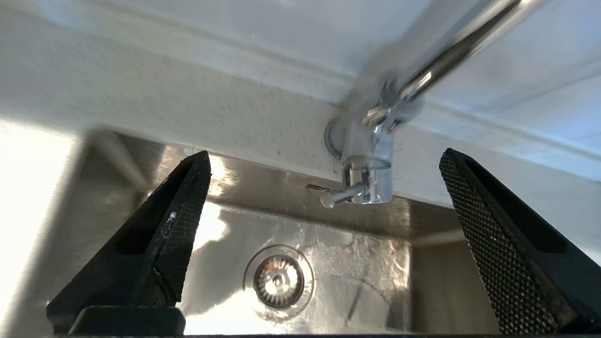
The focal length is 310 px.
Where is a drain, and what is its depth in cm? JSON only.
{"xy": [278, 275], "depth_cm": 54.3}
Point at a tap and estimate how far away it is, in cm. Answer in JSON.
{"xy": [359, 133], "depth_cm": 30.4}
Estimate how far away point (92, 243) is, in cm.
35.4
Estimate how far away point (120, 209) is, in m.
0.419
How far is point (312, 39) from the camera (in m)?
0.301
